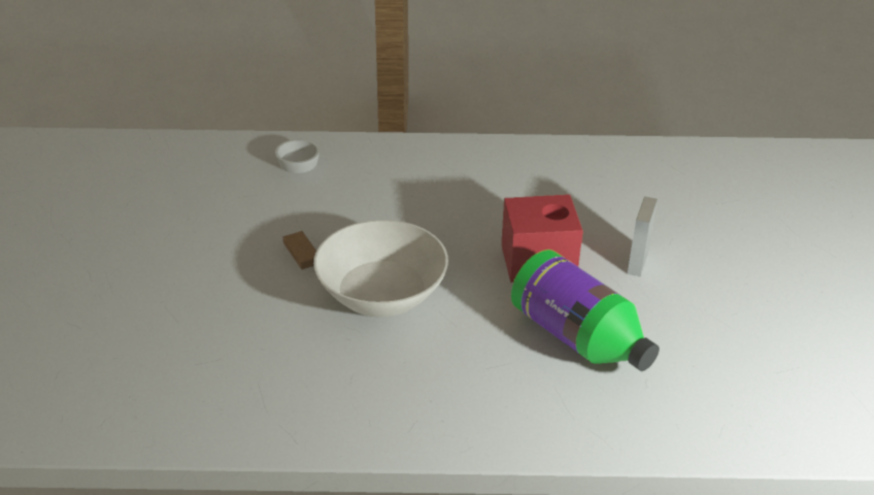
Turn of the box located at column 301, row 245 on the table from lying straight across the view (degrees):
62
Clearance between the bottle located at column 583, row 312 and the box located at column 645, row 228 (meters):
0.080
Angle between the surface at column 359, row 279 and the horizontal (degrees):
0
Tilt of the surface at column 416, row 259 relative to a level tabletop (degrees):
53
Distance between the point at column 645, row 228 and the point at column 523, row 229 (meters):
0.128
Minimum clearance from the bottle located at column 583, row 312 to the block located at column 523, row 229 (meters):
0.019
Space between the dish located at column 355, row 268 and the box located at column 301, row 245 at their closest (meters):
0.021
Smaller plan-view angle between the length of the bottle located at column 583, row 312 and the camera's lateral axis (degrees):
49
